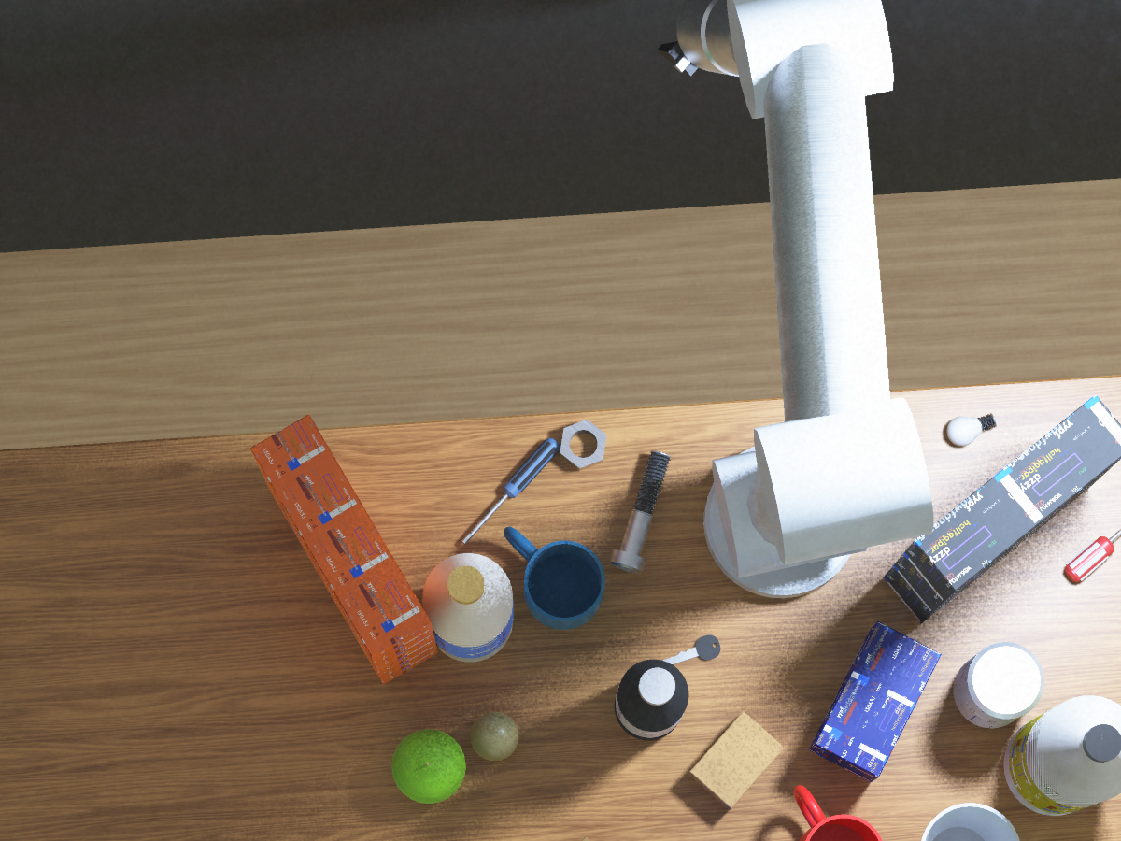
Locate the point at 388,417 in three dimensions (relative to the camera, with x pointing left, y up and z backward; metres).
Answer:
(0.193, 0.004, -4.562)

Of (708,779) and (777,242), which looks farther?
(708,779)

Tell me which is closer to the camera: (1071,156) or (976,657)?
(976,657)

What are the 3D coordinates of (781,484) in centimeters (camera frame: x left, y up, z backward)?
(-16.1, -4.7, -297.4)

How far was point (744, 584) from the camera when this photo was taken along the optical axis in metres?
3.58

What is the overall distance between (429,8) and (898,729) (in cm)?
75.7

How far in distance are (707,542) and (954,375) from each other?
1034mm

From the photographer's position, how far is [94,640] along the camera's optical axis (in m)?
3.60

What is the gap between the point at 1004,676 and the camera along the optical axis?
3479mm

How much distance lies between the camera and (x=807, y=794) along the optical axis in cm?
349.1

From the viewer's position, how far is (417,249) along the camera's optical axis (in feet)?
15.06

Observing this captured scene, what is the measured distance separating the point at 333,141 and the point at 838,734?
951mm

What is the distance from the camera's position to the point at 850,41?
10.541 feet

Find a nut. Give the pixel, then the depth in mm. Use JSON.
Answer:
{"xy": [588, 430], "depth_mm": 3608}

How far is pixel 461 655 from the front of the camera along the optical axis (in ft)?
11.61

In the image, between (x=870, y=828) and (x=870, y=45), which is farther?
(x=870, y=828)

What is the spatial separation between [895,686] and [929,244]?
116.7 cm

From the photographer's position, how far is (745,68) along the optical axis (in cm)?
324.3

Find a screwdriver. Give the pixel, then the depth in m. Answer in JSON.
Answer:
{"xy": [521, 478], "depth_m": 3.607}
